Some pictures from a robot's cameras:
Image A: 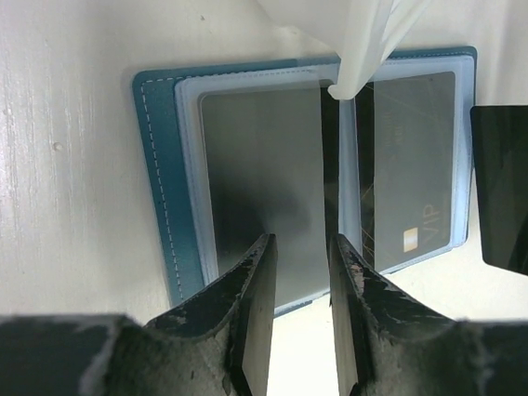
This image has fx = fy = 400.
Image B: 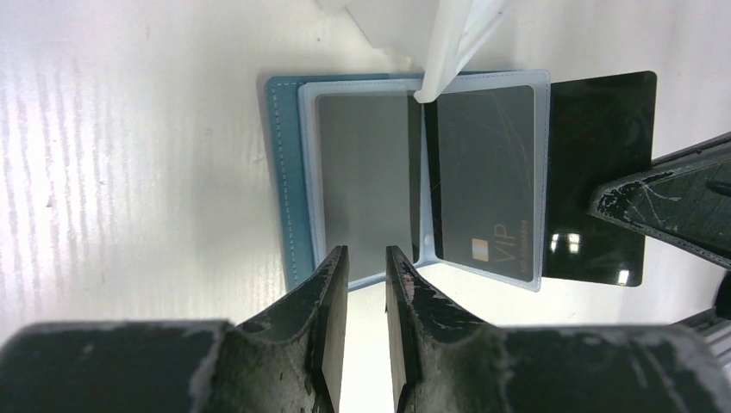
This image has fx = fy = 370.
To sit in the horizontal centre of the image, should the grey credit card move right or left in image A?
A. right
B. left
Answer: B
